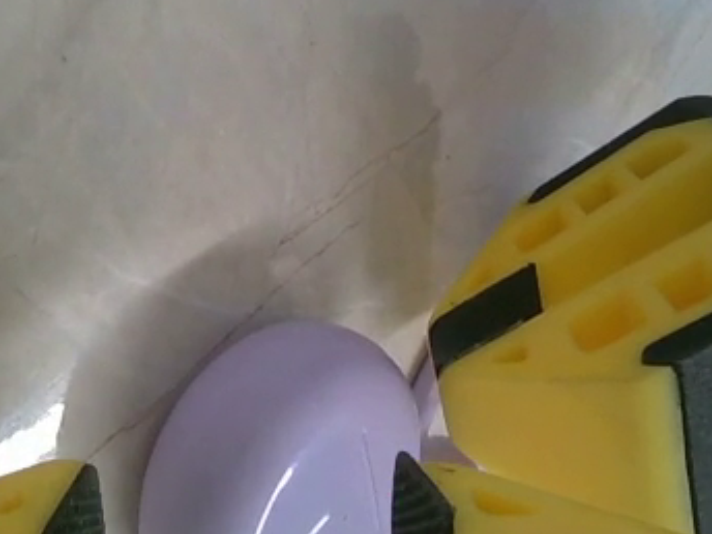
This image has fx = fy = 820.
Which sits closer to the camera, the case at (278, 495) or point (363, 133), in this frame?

The case at (278, 495) is closest.

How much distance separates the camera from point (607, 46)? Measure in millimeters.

208 mm.

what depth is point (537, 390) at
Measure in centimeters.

It's roughly 12.1 cm from the lens.

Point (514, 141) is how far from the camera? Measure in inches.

Its depth is about 7.1 in.

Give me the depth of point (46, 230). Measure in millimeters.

It's about 93 mm away.

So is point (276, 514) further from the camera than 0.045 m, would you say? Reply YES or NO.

YES.

